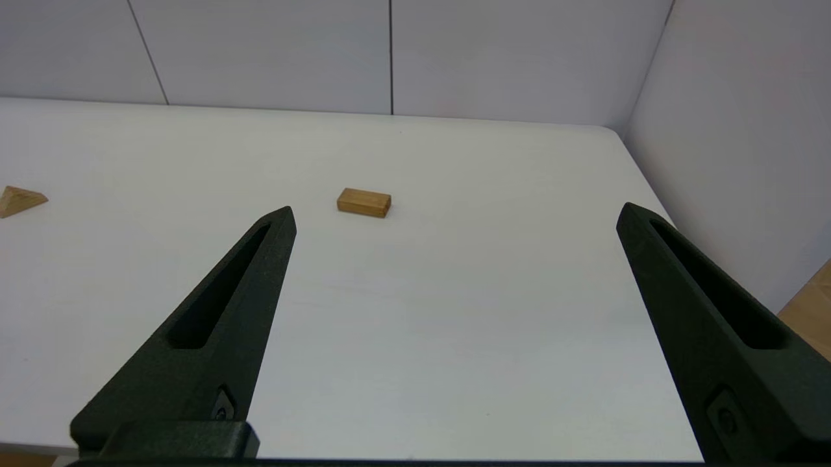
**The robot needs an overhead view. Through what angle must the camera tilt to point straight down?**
50°

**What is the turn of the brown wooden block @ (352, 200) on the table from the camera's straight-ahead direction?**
73°

